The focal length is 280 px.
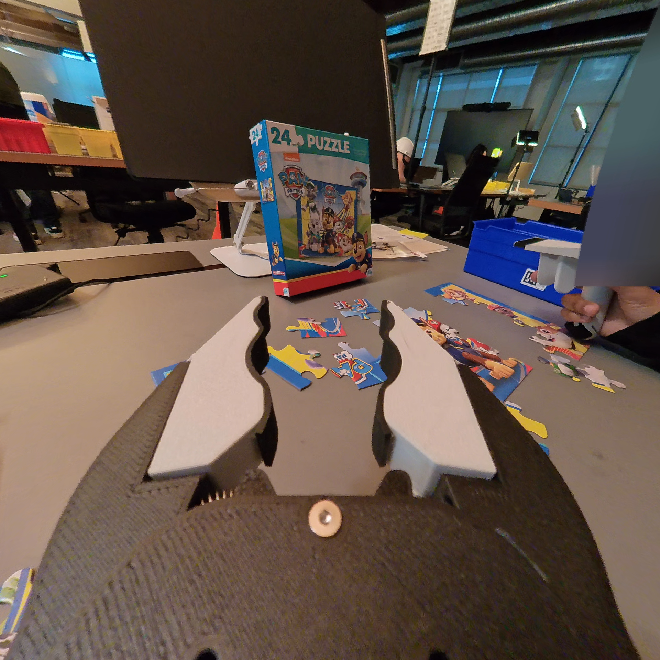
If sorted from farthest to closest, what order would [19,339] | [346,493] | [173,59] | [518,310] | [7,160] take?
[7,160]
[518,310]
[173,59]
[19,339]
[346,493]

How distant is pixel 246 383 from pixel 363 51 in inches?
25.15

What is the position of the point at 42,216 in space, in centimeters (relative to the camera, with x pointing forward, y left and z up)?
(264.2, 274.3, 108.4)

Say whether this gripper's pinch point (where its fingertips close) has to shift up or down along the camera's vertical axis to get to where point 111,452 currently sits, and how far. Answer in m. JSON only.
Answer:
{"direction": "down", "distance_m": 0.043}

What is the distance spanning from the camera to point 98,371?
252 mm

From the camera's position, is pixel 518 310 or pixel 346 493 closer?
pixel 346 493

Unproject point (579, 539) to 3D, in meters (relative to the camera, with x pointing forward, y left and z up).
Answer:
(0.051, -0.046, -0.039)

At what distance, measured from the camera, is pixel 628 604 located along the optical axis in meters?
0.149

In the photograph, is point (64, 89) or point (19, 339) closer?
point (19, 339)

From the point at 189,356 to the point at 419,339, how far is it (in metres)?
0.251

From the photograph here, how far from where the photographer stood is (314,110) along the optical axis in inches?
17.22

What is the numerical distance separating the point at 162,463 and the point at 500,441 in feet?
0.262

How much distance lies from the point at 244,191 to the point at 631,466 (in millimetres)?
497

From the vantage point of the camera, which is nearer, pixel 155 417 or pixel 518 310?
pixel 155 417

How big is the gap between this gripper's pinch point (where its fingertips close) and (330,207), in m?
0.305

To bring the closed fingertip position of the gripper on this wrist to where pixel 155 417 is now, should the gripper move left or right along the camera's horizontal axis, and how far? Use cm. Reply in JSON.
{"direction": "left", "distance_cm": 4.6}

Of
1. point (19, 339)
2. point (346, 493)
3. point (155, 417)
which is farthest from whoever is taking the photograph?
point (19, 339)

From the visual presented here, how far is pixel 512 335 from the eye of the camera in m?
0.389

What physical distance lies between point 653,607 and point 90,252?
744mm

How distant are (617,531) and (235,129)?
544 mm

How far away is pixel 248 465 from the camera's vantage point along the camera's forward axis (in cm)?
6.8

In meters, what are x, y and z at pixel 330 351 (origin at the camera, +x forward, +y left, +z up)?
(0.314, 0.000, -0.025)

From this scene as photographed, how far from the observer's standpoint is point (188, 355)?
28.3 cm

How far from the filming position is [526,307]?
47.4 cm

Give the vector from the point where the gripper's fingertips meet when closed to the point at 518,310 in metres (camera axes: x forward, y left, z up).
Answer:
(0.309, -0.314, 0.019)

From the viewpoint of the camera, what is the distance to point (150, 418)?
0.073 m

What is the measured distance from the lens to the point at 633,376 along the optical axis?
0.332 m
